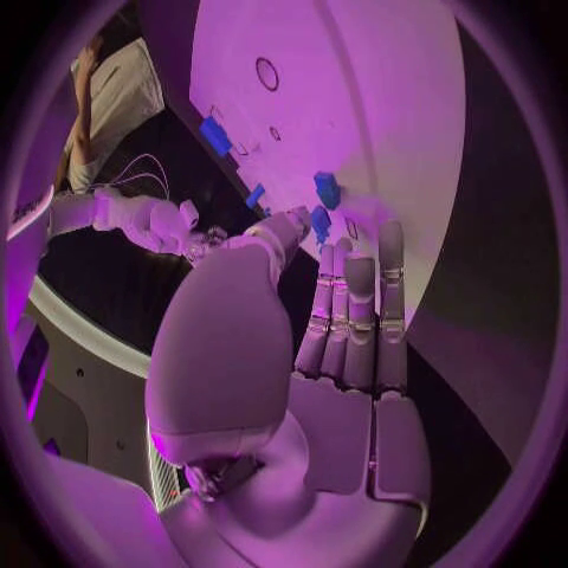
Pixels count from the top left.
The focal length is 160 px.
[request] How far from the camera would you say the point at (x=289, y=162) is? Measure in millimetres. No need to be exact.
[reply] 144
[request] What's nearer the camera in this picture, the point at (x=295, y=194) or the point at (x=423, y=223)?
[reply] point at (x=423, y=223)
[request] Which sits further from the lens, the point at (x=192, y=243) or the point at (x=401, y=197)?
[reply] point at (x=192, y=243)
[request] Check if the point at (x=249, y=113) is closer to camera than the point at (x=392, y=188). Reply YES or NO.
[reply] NO
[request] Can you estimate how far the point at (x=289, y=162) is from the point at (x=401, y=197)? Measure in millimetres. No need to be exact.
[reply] 111
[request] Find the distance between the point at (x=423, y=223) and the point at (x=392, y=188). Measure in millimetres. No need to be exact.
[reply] 26
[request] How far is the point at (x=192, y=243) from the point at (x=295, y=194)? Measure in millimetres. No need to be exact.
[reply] 303
